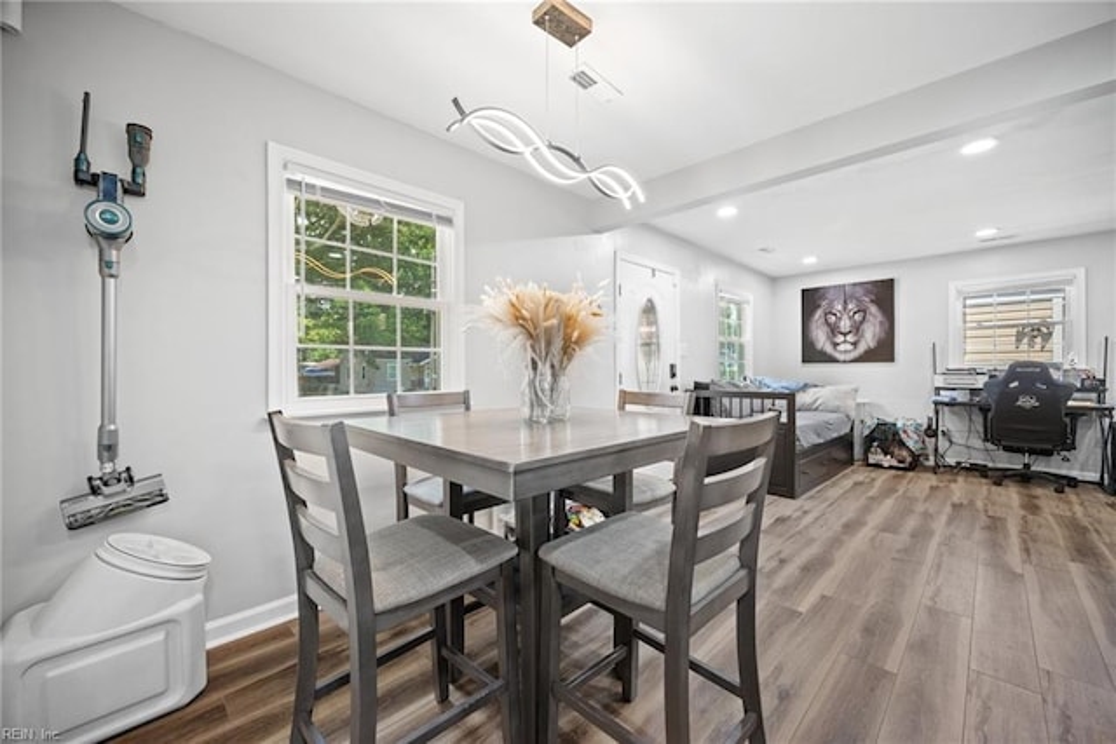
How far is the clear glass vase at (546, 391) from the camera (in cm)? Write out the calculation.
Edge pixels: (547, 362), (547, 423)
Physical span ≈ 22.3 cm
Span in pixels = 423 - 362 = 61 px
Focal length ≈ 450 px
Distance from the camera = focal length * physical span / span in pixels = 450 * 22.3 / 61 = 164.5 cm
